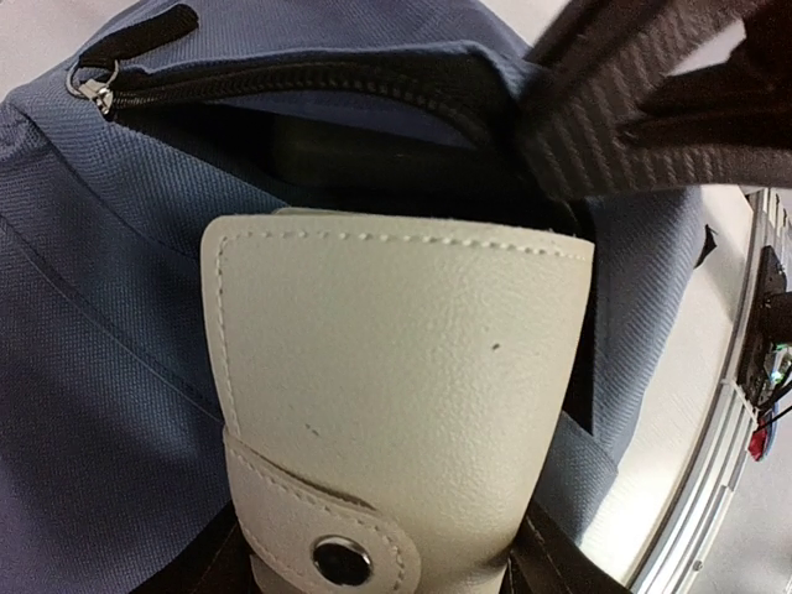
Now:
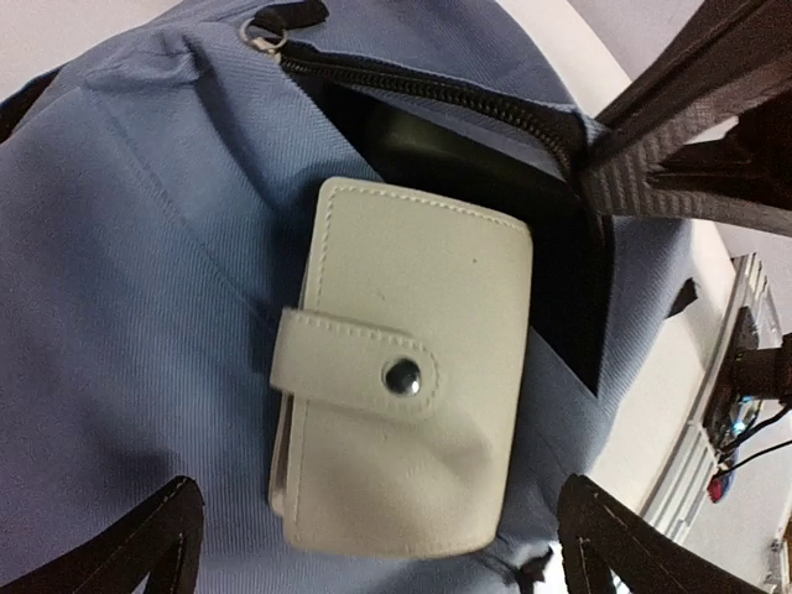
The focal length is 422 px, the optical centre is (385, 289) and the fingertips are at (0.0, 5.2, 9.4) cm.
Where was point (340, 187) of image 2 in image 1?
[230, 235]
